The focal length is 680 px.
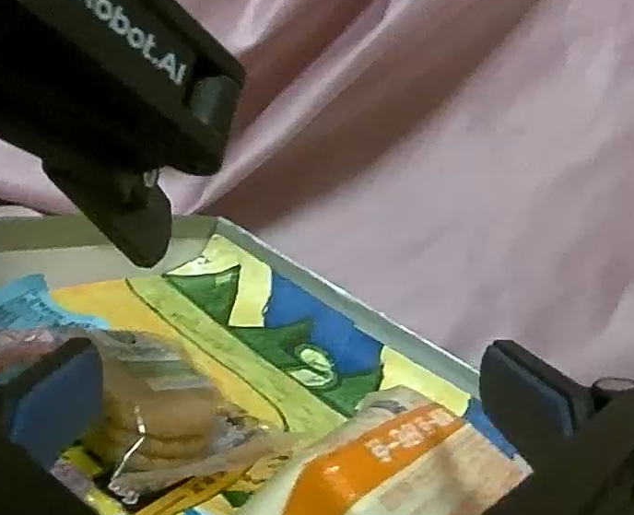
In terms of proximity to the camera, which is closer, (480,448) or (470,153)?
(480,448)

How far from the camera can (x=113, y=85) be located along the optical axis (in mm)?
92

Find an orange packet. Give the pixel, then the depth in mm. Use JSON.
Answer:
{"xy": [376, 485], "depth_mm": 144}

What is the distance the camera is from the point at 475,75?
45.3cm

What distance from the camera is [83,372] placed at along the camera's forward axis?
0.117 m

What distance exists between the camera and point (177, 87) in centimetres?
10.0

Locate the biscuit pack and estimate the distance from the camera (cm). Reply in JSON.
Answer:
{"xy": [159, 420], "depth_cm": 17.8}

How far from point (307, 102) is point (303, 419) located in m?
0.177

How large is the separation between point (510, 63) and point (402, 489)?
1.221 ft

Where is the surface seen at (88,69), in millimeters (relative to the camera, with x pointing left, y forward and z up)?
(32, 89, 26)

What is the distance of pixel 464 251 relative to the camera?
1.450 feet

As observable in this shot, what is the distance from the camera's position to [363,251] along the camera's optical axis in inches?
18.00

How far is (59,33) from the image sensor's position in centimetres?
8.2

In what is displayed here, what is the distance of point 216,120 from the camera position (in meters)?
0.108

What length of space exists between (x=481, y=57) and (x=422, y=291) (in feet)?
0.547

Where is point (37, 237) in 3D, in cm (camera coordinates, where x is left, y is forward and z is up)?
(11.5, 26.3, 0.7)

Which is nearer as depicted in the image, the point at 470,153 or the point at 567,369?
the point at 567,369

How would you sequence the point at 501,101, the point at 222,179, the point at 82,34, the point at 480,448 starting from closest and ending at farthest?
the point at 82,34 → the point at 480,448 → the point at 222,179 → the point at 501,101

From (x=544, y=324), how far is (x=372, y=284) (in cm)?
11.7
